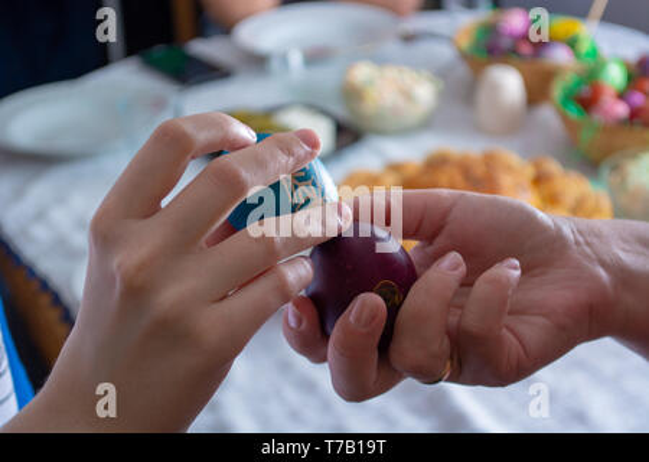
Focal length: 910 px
Going straight from the basket of colored eggs seen at (524, 51) to the smartphone on table seen at (182, 65) covers 1.7 feet.
For the smartphone on table seen at (182, 65) versus the baked pastry seen at (496, 181), the larger object is the baked pastry.
Between the basket of colored eggs seen at (524, 51) and the baked pastry seen at (496, 181), the one lying at greater depth is the basket of colored eggs.
The picture puts the smartphone on table seen at (182, 65) at a depth of 4.6 feet.
